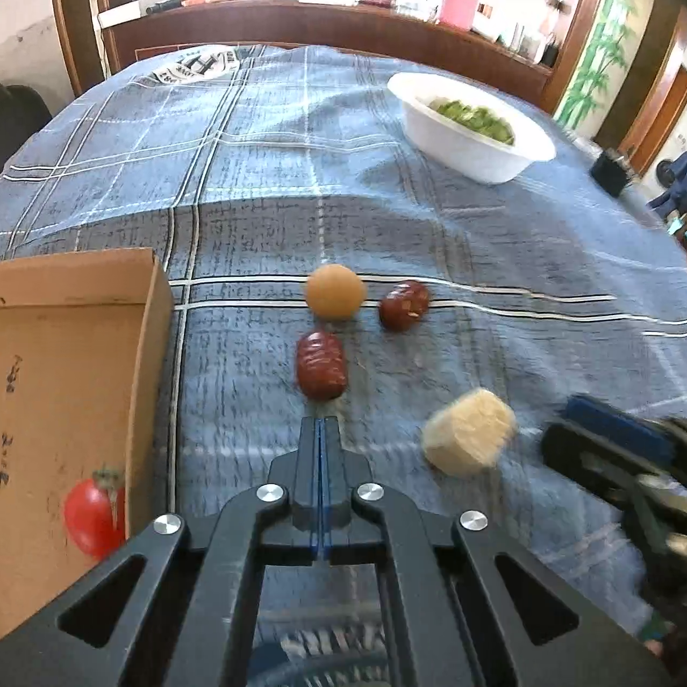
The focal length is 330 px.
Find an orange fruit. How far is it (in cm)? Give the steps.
Location: (334, 291)
Opposite edges: (313, 272), (355, 314)
Apparent span = √((355 - 313)² + (314 - 272)²) = 59 px
True span ≈ 2.7 cm
Depth = focal length · true span / apparent span = 330 · 2.7 / 59 = 15.1 cm
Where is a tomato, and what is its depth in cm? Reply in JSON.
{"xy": [91, 517], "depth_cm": 8.3}
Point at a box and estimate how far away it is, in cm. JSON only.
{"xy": [37, 376], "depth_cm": 12.7}
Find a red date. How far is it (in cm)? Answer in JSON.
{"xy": [321, 364], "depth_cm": 12.9}
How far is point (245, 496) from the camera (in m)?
0.078
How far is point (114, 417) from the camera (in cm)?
12.5
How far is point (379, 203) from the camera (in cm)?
18.6
